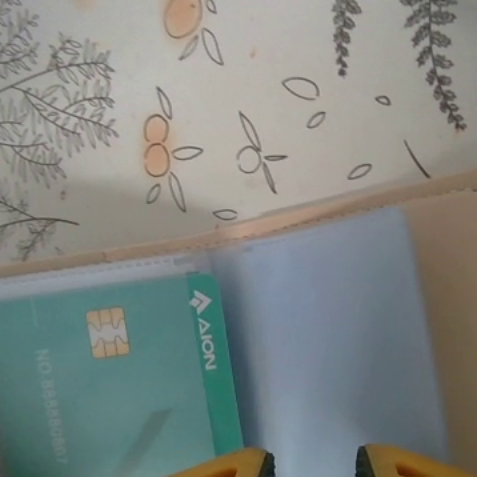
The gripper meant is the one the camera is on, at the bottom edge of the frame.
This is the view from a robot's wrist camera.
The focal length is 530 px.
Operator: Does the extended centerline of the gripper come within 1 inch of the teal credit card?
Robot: No.
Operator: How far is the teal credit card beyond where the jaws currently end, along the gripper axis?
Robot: 1.3 inches.
